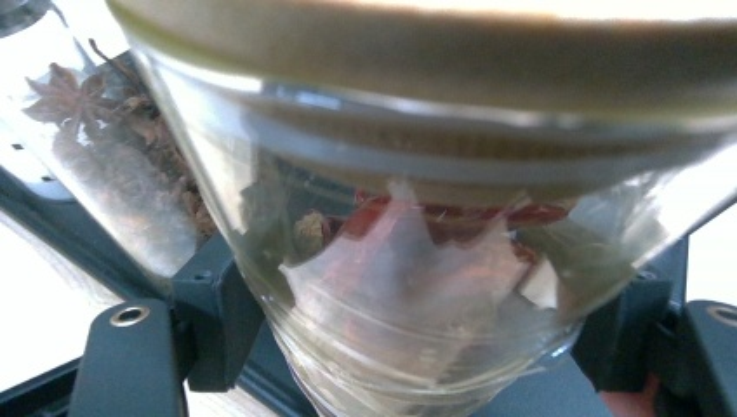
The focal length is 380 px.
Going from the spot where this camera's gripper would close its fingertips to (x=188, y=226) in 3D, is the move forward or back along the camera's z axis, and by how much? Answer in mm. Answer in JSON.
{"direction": "forward", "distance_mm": 28}

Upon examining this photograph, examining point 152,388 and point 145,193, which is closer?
point 152,388

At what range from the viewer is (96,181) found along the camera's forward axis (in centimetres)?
12.3

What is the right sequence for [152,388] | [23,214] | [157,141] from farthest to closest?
[23,214] → [157,141] → [152,388]

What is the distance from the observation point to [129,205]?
0.128m

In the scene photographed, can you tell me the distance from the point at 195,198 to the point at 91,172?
3.2cm

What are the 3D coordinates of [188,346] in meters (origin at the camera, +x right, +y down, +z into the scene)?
(-0.033, 0.025, 0.069)

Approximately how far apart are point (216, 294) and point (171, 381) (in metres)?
0.019

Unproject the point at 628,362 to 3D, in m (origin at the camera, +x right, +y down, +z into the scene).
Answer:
(0.050, 0.030, 0.072)

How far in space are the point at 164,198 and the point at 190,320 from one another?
7.6 centimetres

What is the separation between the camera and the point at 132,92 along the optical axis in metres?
0.115

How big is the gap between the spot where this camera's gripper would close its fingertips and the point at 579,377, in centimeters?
11.7

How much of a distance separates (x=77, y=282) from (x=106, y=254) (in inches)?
0.86

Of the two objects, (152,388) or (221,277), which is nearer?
(152,388)

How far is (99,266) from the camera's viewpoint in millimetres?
181

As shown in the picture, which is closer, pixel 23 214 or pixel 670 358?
pixel 670 358

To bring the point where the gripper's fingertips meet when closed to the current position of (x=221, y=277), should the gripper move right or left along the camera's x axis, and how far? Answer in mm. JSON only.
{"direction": "left", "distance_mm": 36}

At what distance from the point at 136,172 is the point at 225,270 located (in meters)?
0.078

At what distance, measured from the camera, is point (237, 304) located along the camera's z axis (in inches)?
3.03

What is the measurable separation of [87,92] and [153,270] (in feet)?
0.236

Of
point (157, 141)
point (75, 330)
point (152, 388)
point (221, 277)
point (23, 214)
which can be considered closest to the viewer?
point (152, 388)

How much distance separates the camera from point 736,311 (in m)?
0.065

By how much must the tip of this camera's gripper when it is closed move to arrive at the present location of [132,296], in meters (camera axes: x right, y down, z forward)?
(-0.118, 0.034, 0.062)

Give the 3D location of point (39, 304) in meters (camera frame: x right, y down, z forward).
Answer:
(-0.156, 0.046, 0.178)

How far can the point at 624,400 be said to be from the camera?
0.252ft

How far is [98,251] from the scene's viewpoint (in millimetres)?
184

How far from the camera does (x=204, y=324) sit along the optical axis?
70 millimetres
